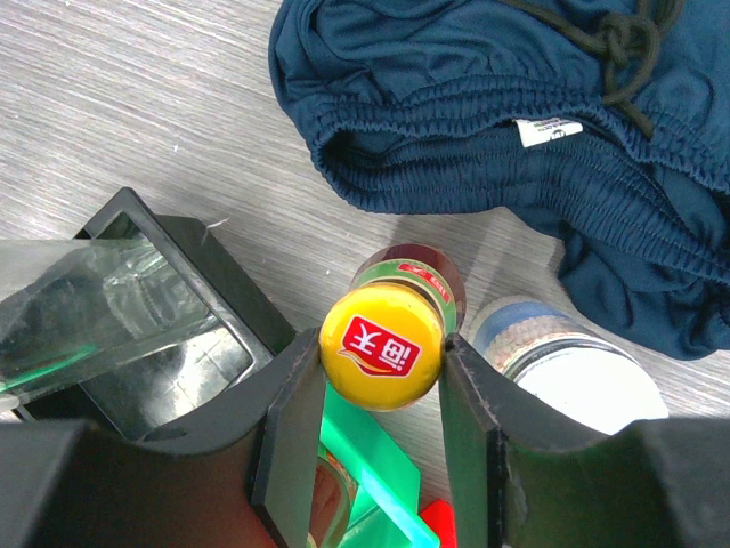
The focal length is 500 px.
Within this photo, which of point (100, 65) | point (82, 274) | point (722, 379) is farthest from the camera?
point (100, 65)

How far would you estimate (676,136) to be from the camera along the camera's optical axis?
244mm

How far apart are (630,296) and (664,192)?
0.188ft

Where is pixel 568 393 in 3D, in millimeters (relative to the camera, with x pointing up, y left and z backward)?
(-39, -66, -157)

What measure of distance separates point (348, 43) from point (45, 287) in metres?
0.19

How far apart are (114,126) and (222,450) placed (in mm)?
336

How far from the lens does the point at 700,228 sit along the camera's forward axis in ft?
0.84

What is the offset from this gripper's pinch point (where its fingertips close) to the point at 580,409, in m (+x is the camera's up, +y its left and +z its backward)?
(-0.024, -0.065, -0.007)

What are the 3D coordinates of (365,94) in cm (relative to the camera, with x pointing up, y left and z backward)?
(10.3, -0.1, -28.4)

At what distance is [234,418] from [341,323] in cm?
4.8

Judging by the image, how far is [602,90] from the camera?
259 mm

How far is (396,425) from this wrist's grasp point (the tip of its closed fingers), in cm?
18.9

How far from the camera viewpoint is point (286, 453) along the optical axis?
8.9cm

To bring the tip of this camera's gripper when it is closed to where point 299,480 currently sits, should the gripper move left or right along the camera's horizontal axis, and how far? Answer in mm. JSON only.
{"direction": "left", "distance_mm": 18}

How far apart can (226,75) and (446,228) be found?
172 millimetres

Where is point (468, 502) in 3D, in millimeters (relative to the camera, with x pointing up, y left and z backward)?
(-42, -19, -88)

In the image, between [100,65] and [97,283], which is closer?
[97,283]

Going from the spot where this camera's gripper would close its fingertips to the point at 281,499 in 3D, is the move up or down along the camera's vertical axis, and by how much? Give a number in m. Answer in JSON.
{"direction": "down", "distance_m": 0.019}

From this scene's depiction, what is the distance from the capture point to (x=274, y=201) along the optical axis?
32.3 centimetres

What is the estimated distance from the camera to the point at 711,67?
0.25m

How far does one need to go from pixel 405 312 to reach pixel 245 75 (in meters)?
0.26

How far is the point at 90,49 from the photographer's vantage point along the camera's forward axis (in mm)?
336

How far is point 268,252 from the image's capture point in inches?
12.83

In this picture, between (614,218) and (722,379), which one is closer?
(614,218)

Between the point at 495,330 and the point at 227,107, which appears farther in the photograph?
the point at 227,107

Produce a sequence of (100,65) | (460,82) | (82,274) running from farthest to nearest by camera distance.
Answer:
(100,65), (460,82), (82,274)

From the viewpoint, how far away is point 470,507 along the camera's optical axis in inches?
3.39
